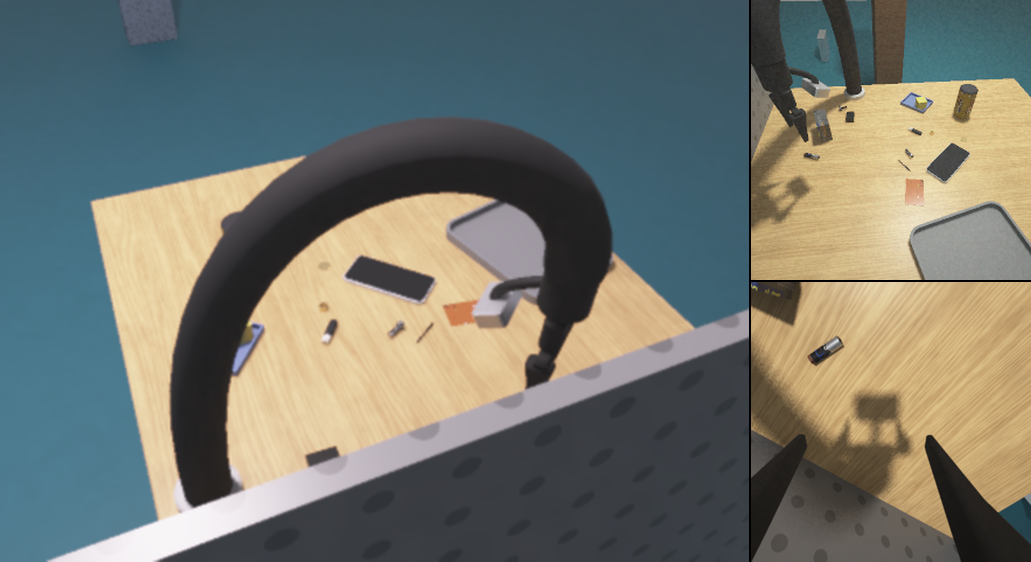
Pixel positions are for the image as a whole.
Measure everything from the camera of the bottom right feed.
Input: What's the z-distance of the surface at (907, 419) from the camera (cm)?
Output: 31.0 cm from the camera.
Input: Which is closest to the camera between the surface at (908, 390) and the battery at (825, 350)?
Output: The battery at (825, 350), I think.
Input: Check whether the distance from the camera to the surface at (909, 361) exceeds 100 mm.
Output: yep
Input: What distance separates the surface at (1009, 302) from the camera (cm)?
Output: About 23.7 cm from the camera.
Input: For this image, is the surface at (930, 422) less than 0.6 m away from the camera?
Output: yep
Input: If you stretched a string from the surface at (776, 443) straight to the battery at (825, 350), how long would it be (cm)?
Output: approx 19.5 cm
